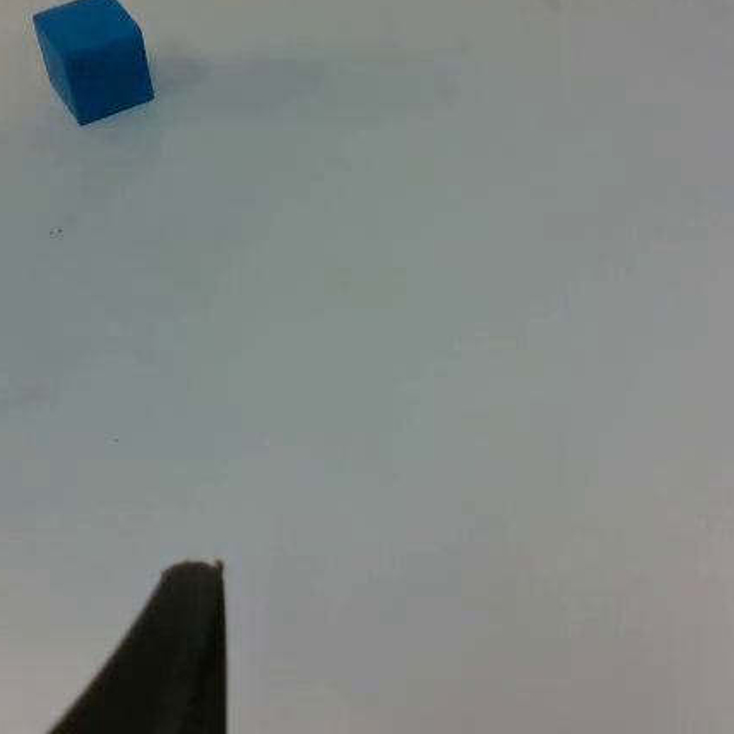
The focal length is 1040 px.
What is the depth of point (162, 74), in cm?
64.9
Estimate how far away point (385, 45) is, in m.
0.653
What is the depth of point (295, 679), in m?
0.398
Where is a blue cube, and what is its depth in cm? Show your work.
Position in the image: (91, 43)
Edges: (76, 0), (115, 112)
Size in the image = √((115 − 76)² + (112 − 0)²) = 119 px
Physical size ≈ 6.7 cm
Distance = focal length × physical size ÷ size in the image = 1040 × 6.7 ÷ 119 = 58.6 cm
